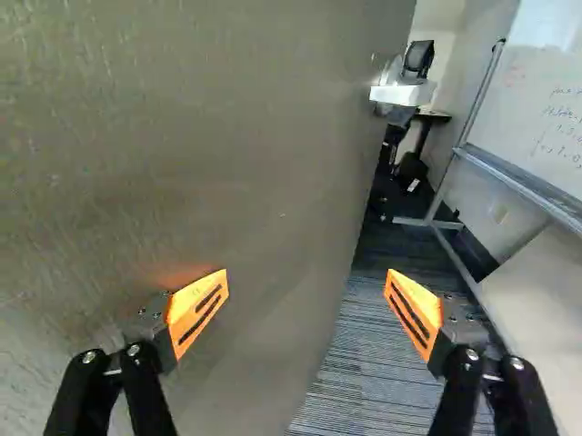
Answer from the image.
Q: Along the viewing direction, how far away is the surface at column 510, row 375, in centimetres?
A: 9
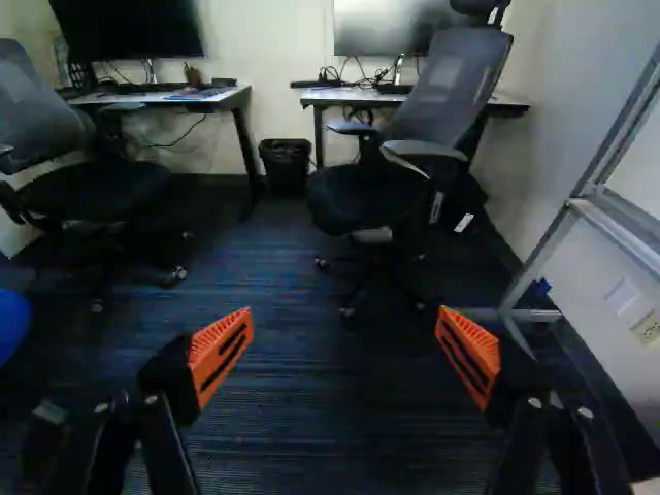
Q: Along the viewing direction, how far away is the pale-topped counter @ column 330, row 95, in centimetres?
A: 139
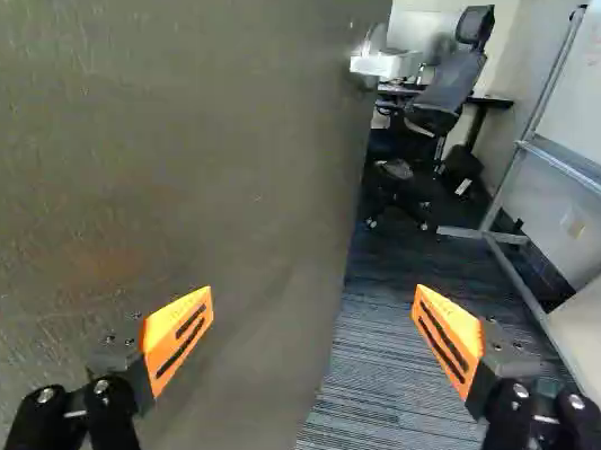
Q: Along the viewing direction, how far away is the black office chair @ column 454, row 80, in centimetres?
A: 154
